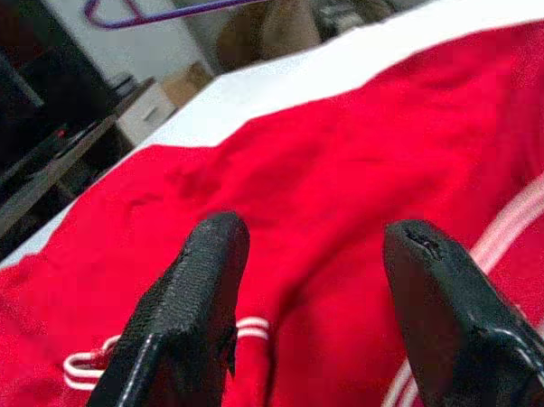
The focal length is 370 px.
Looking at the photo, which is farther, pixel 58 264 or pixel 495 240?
pixel 58 264

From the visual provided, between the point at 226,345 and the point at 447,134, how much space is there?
0.18m

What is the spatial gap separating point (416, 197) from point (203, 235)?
0.13 meters

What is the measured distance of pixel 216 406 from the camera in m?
0.07

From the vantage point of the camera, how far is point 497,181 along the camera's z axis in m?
0.16

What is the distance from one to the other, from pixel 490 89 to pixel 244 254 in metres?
0.18

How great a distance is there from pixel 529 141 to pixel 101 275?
12.43 inches

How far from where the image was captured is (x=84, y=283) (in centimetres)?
32.3

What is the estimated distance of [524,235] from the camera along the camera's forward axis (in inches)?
5.61

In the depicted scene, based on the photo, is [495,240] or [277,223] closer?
[495,240]

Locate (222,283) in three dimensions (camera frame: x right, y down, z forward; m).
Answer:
(-0.009, 0.015, 0.071)

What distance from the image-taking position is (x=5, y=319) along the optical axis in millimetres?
354

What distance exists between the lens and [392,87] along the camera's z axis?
0.830ft

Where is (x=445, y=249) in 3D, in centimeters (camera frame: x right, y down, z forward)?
(3.5, 0.9, 7.4)

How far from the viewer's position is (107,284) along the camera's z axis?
30.0cm

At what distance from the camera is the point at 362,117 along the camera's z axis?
247 millimetres

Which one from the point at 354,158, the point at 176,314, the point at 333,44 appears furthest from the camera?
the point at 333,44

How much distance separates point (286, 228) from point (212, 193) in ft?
0.37

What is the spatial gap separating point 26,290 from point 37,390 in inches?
7.19

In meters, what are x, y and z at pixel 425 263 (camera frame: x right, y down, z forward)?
(0.031, 0.012, 0.073)

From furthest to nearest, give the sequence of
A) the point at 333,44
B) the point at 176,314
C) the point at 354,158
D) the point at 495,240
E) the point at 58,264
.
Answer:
the point at 333,44, the point at 58,264, the point at 354,158, the point at 495,240, the point at 176,314

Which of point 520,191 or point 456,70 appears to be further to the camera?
point 456,70

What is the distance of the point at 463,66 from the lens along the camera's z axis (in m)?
0.23
